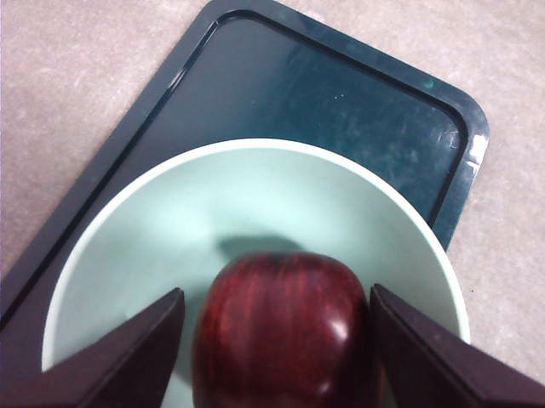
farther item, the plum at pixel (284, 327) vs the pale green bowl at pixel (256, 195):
The pale green bowl
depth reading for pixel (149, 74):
204 mm
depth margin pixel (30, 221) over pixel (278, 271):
64 mm
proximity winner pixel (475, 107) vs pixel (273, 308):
Pixel (273, 308)
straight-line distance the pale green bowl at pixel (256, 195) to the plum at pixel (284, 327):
69 mm
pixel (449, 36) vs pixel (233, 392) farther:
Pixel (449, 36)
